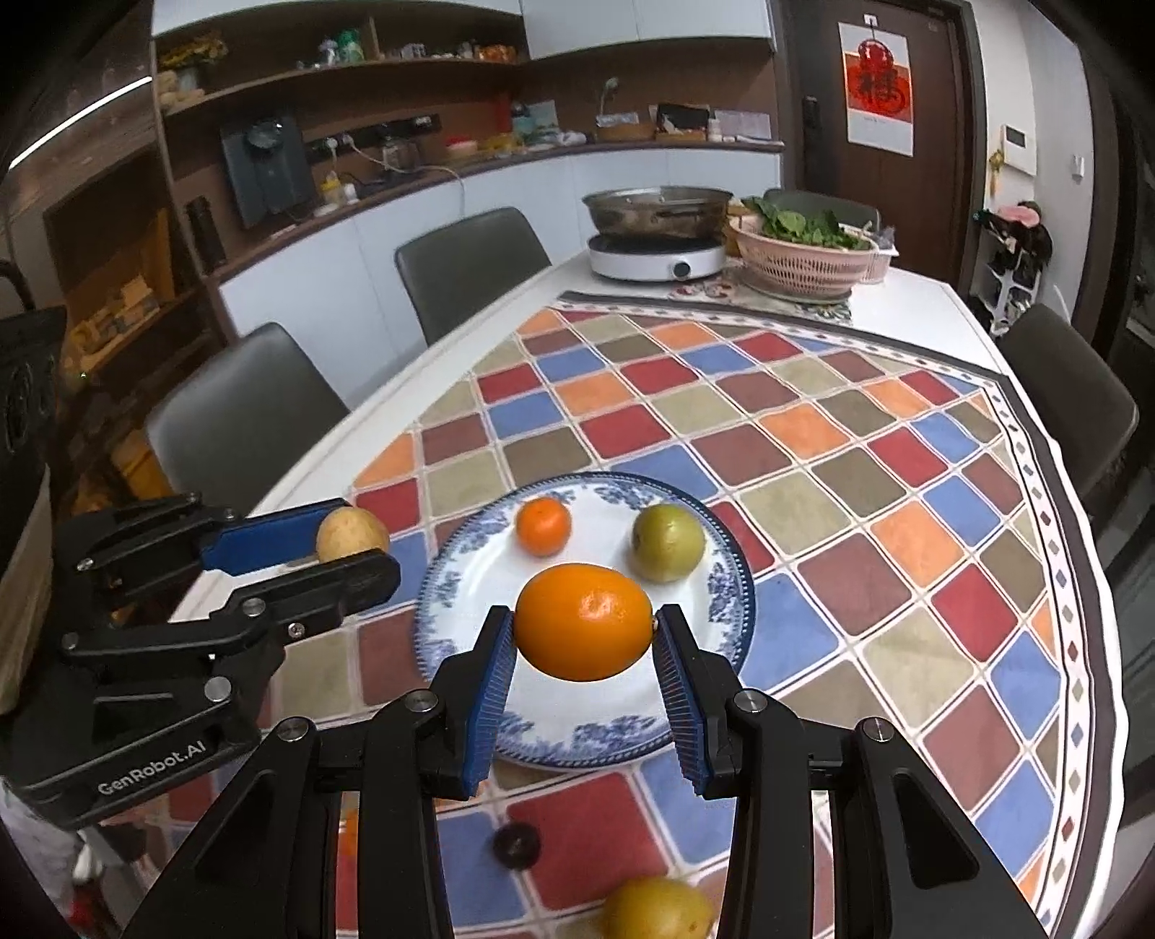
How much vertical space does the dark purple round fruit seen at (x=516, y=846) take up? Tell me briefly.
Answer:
I'd say 2.2 centimeters.
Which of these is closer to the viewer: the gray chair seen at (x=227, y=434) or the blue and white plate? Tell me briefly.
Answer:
The blue and white plate is closer.
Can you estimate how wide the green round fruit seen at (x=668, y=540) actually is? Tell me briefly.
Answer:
The green round fruit seen at (x=668, y=540): about 4.5 centimeters.
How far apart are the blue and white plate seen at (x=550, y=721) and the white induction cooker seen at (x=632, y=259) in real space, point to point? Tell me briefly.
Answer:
Somewhere around 65.7 centimeters.
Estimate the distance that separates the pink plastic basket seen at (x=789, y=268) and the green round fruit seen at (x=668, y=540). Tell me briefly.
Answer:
About 50.7 centimeters.
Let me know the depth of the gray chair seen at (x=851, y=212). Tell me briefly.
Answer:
Roughly 85.3 centimeters.
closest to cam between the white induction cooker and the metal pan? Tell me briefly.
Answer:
The nearer one is the metal pan.
